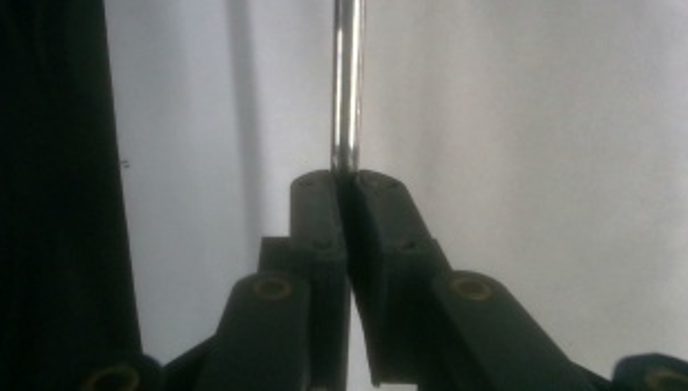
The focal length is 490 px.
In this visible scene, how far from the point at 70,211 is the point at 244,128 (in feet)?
0.293

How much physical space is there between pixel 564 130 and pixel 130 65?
0.155m

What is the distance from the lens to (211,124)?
16.3 cm

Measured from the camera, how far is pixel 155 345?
16.6 cm

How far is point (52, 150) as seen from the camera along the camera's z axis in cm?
19.4

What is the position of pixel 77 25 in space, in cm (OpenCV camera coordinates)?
(-11.7, -7.5, 20.1)

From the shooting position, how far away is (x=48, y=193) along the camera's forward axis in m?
0.194

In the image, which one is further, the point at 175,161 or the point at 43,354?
the point at 43,354

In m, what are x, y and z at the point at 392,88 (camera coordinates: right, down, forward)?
(0.017, -0.038, 0.172)

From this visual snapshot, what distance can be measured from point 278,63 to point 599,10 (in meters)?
0.118

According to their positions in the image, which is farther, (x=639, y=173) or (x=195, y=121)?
(x=639, y=173)

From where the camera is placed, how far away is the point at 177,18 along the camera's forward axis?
0.159m

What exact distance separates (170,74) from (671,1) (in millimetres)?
182

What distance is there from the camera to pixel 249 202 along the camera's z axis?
167 mm

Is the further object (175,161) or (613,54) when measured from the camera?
(613,54)

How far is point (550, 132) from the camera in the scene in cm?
18.2

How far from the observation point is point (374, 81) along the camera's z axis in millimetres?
171

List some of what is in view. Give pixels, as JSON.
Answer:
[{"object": "rod", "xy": [347, 43]}]
